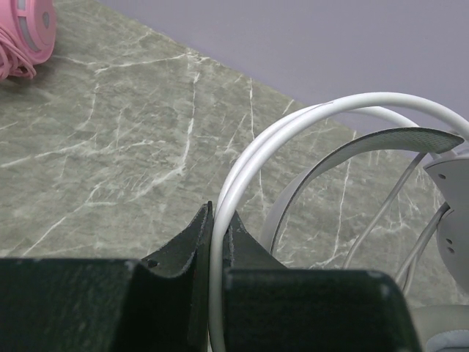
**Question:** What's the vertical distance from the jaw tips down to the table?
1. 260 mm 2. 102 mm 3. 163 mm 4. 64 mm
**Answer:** 3.

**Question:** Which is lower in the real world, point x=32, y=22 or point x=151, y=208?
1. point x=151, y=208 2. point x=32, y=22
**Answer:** 1.

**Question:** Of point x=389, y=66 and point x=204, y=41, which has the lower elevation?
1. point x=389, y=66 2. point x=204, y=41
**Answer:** 2.

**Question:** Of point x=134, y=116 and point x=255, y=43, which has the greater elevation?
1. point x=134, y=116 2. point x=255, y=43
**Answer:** 2.

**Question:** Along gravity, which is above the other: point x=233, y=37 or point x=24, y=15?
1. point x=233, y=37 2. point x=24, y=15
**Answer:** 2.

